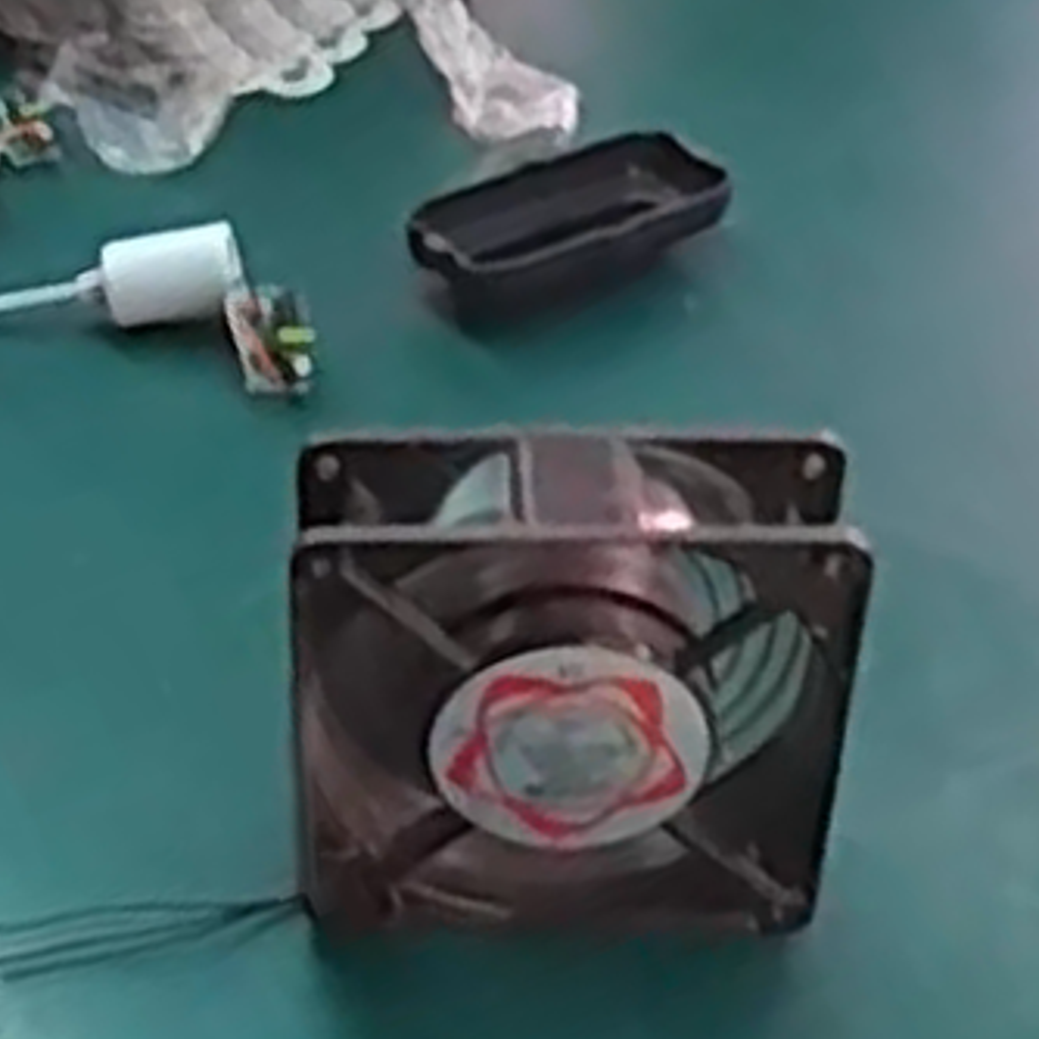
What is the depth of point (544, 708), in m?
0.464
